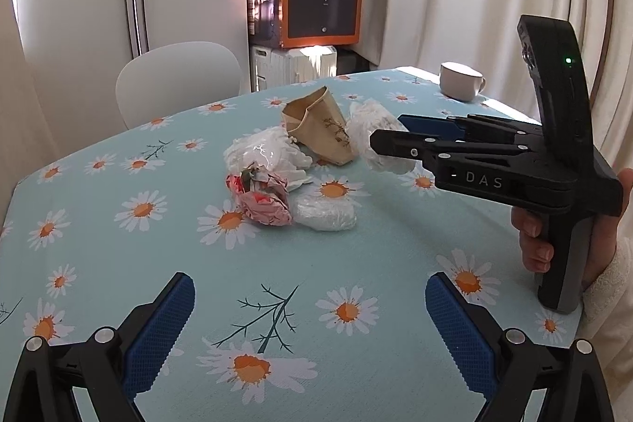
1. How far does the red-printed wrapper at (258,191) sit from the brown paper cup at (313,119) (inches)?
Approximately 4.5 inches.
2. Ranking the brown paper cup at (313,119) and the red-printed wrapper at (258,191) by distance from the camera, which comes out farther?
The brown paper cup, by depth.
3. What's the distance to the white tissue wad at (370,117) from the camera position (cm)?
22.4 centimeters.
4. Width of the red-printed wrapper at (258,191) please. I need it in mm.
The red-printed wrapper at (258,191): about 42 millimeters.
